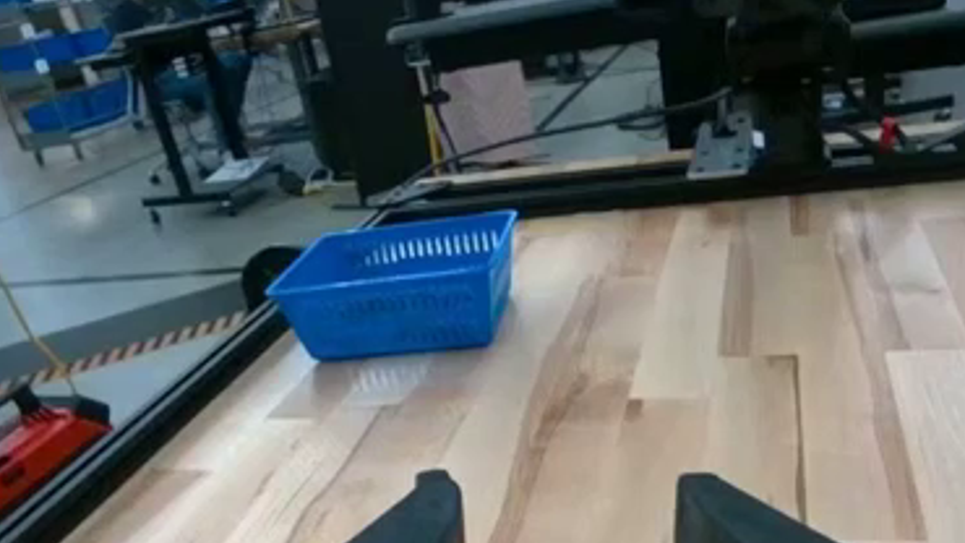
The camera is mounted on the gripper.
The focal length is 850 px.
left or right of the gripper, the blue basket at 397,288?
left

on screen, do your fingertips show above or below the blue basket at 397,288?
below

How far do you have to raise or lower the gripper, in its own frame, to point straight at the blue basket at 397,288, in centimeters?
8.1 cm down

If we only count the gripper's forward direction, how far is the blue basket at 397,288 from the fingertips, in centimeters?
40.9 cm

